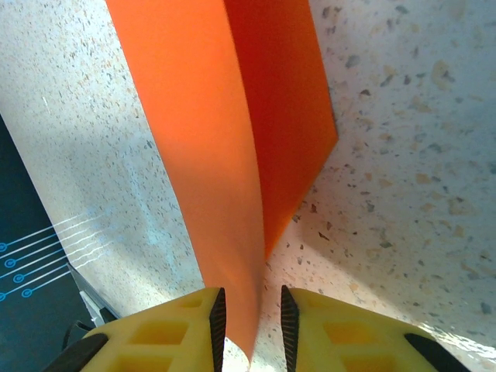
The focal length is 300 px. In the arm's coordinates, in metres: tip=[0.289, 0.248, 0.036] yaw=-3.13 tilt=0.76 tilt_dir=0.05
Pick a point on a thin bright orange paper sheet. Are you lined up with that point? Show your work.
Thin bright orange paper sheet: pixel (228, 73)
Going straight down, the gripper lands at: (307, 256)
Offset right in the picture ≈ -0.027 m
Offset up in the picture ≈ 0.062 m
Picture right, in the arm's axes = (cos(yaw), sin(yaw)) = (cos(-3.13), sin(-3.13)) = (-1.000, -0.012)
Picture up, in the arm's axes = (-sin(yaw), cos(yaw)) = (0.012, -1.000)
Move = offset right × picture right + offset up × picture up = -0.027 × (-1.000, -0.012) + 0.062 × (0.012, -1.000) = (0.028, -0.062) m
New position = tip + move = (0.289, 0.248) + (0.028, -0.062) = (0.317, 0.186) m
Distance to move = √(0.028² + (-0.062)²) = 0.068 m
Lined up (within 0.02 m)? 0.068 ≥ 0.02, so no
